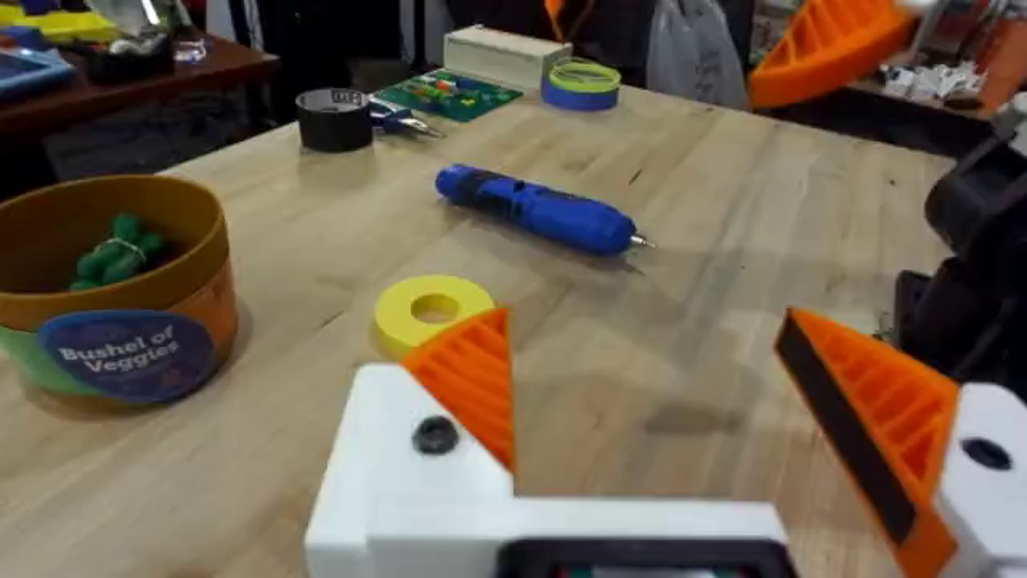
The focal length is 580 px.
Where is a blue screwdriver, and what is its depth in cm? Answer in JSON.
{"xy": [583, 223], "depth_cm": 51.6}
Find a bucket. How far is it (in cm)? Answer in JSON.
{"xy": [125, 342], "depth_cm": 31.6}
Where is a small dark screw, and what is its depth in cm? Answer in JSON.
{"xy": [437, 439], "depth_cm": 12.6}
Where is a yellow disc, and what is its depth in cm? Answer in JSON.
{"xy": [426, 304], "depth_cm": 44.9}
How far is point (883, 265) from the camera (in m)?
0.554
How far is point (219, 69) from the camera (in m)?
1.249
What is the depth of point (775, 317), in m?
0.476
